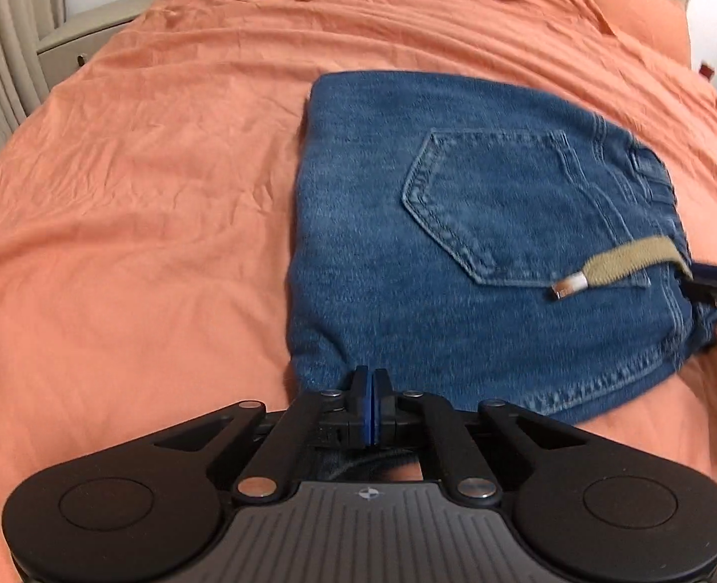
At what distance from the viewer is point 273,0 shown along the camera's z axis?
1.390 feet

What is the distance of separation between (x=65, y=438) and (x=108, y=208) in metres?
0.125

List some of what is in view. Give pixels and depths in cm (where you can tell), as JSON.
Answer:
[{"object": "nightstand", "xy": [91, 39]}, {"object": "orange sheet", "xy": [141, 180], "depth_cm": 19.1}, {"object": "blue denim pants", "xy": [466, 235], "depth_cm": 17.3}]

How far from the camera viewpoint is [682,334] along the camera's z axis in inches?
6.22

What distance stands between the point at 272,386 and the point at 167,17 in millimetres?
532

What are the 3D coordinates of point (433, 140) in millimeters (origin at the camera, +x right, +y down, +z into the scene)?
(46, -92, 214)

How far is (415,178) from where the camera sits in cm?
19.4

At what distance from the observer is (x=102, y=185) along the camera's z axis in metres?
0.184

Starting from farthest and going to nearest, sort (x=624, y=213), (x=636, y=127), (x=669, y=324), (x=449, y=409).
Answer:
1. (x=636, y=127)
2. (x=624, y=213)
3. (x=669, y=324)
4. (x=449, y=409)

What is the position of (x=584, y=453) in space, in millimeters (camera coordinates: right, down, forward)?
(47, 34, 62)

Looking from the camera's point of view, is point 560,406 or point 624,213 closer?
point 560,406

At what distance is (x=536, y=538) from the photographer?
44 mm

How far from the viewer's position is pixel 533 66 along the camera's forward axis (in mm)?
346

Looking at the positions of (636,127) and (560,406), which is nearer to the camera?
(560,406)

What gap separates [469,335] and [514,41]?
19.73 inches

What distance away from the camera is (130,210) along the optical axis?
176 mm

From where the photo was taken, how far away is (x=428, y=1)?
0.460 meters

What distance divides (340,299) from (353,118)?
5.21 inches
